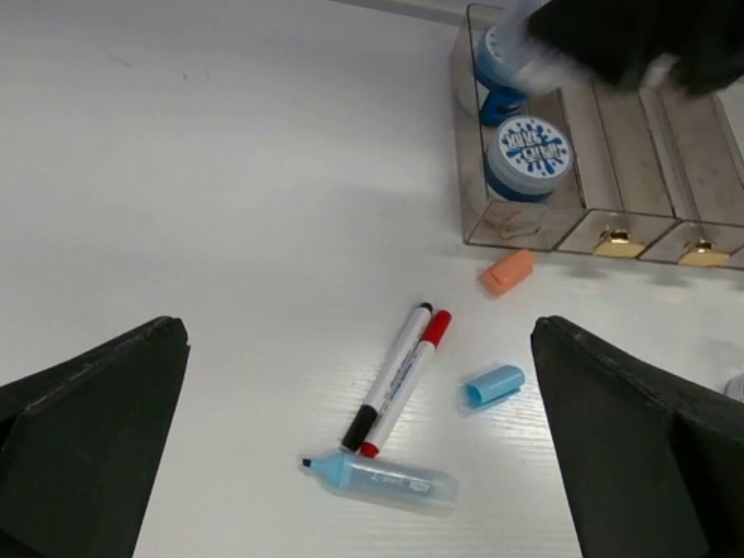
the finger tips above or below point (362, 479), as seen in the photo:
above
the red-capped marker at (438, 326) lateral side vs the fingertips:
right
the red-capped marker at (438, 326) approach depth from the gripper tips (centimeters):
16
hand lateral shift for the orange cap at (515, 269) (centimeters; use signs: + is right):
+11
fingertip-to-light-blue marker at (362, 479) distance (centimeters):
25
